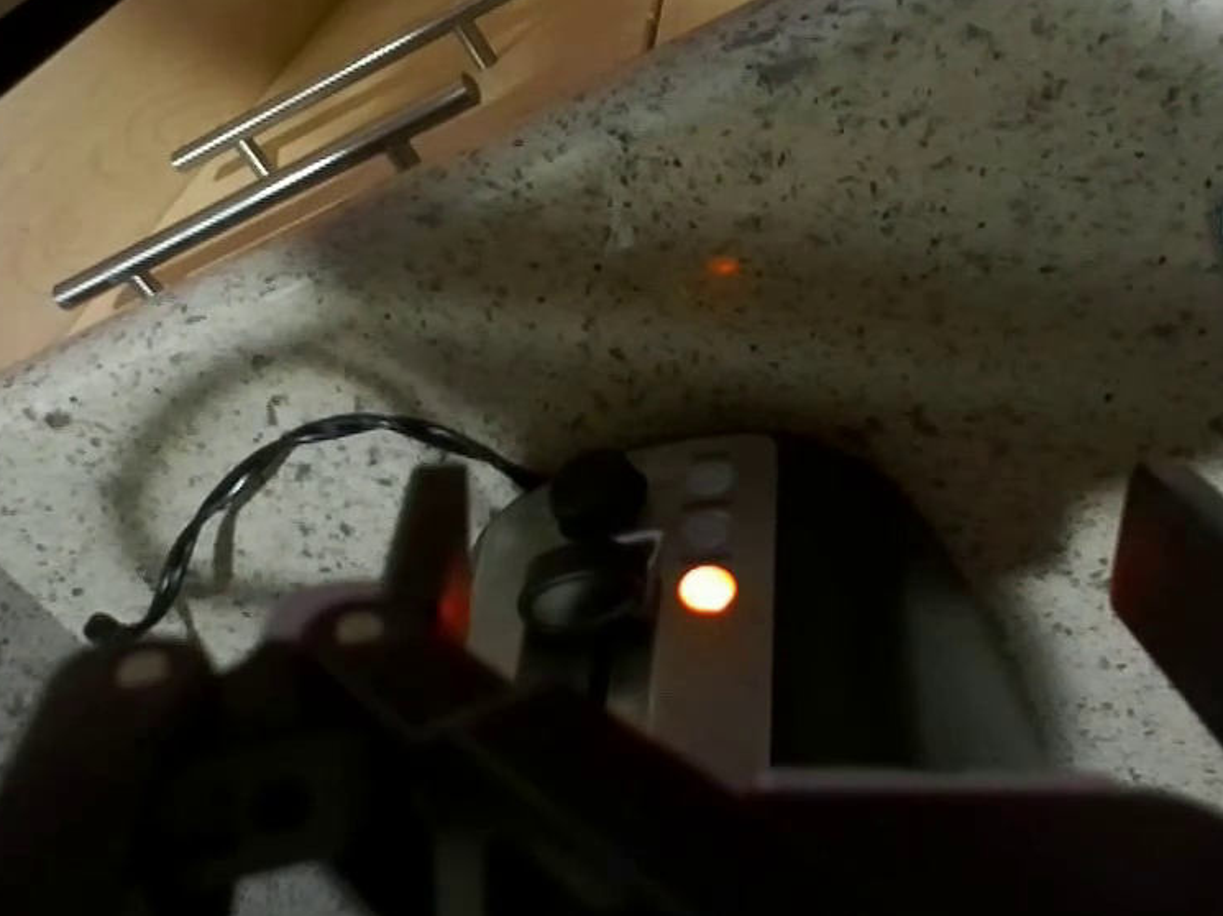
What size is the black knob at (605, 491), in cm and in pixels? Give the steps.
True size: about 2.8 cm
Endpoints: (552, 513), (644, 476)
Size in pixels = sqrt((644 - 552)^2 + (513 - 476)^2) = 99 px
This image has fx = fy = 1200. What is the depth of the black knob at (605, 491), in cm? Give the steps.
Distance from the camera = focal length * true size / size in pixels = 1200 * 2.8 / 99 = 33.9 cm
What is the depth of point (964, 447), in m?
0.373
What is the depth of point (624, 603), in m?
0.317
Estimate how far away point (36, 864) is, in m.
0.085
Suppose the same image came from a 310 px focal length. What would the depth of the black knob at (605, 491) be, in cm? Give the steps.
Distance from the camera = focal length * true size / size in pixels = 310 * 2.8 / 99 = 8.8 cm
